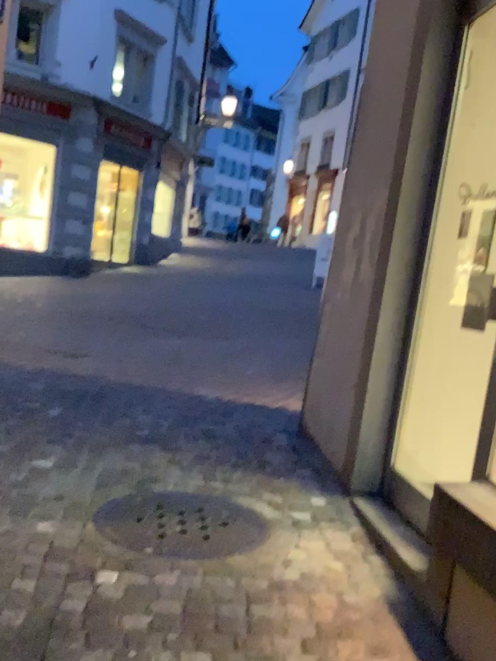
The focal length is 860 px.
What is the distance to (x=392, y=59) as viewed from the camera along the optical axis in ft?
13.2

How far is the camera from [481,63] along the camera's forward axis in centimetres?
395

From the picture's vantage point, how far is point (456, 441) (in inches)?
159

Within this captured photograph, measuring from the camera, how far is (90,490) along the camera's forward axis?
3711 mm

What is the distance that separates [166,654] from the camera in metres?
2.45

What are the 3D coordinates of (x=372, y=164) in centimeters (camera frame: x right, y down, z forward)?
(61, -81, 431)

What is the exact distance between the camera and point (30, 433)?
4.42m

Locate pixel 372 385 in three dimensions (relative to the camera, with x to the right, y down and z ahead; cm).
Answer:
(56, 25, 393)

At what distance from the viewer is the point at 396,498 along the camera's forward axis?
3.87m

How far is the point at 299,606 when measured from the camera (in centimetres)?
284

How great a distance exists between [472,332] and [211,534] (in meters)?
1.50

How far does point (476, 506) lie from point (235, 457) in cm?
200

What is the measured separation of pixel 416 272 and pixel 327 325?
89 cm

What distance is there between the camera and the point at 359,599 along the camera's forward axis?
295 cm

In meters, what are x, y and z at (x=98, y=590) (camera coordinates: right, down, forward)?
(-0.50, 0.87, 2.81)
